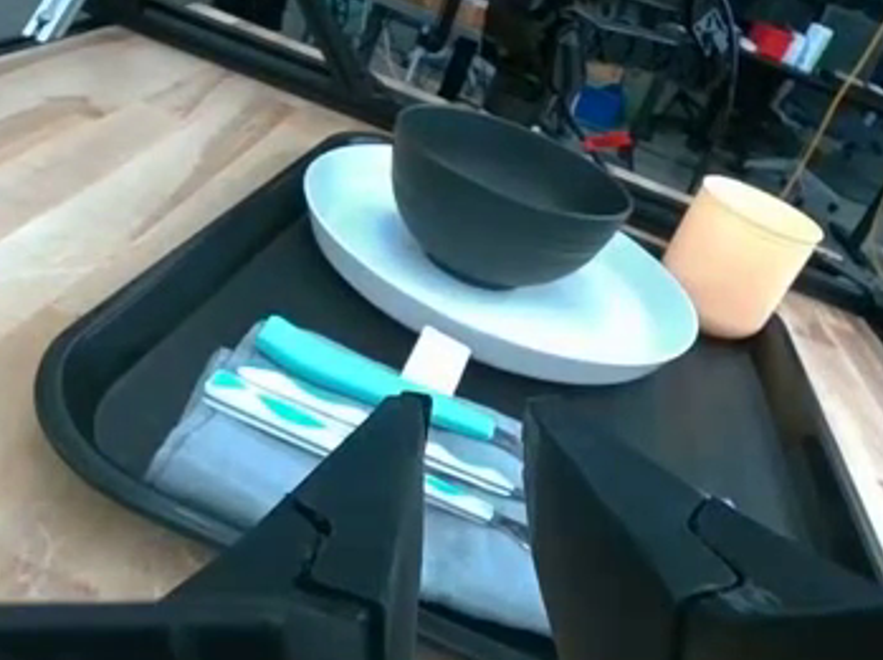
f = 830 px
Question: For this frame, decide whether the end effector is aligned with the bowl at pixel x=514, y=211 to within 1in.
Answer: No.

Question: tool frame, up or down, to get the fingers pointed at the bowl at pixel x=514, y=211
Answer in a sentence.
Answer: You'd move down.

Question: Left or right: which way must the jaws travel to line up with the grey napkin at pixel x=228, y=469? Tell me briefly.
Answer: Should be left.

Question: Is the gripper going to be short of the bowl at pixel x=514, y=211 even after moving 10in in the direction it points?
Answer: Yes.

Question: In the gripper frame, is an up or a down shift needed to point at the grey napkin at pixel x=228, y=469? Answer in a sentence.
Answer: Move down.

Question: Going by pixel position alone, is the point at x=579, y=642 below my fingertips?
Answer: Yes.

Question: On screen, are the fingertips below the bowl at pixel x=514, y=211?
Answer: Yes.

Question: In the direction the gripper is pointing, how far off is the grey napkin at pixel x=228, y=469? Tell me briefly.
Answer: 6.0in in the pointing direction.

